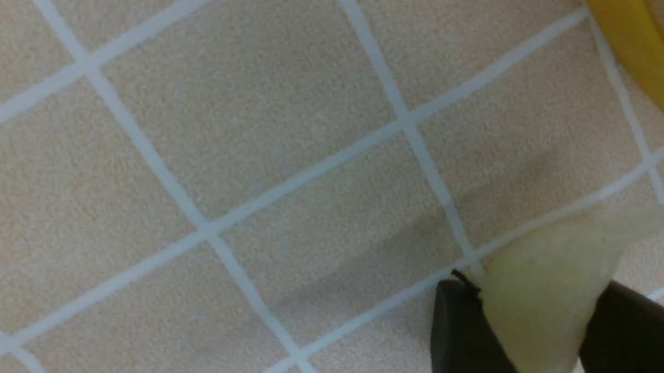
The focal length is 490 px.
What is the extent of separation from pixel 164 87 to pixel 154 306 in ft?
0.165

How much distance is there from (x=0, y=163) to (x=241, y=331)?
0.207 ft

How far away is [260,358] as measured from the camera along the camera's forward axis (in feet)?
0.402

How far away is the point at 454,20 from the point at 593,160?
0.166ft

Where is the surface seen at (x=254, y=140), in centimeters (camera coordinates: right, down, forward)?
(-1.7, -1.0, 10.8)

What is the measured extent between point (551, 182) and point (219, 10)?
0.087m

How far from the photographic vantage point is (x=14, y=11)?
0.094 m

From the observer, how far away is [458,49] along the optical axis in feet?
0.361

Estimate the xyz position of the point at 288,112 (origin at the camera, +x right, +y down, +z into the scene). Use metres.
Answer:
(-0.009, -0.016, 0.108)

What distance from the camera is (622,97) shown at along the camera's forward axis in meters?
0.119

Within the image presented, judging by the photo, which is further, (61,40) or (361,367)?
(361,367)

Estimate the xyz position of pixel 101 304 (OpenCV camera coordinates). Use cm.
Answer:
(-5.2, 2.7, 11.2)

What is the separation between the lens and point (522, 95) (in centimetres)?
11.5

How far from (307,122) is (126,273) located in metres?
0.053

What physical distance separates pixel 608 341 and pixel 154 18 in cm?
11.2

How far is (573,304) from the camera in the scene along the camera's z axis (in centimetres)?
11.1

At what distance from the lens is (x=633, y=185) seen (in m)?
0.126

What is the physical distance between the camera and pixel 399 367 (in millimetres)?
130

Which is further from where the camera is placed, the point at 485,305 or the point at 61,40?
the point at 485,305

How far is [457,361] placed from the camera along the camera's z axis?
8.4 cm
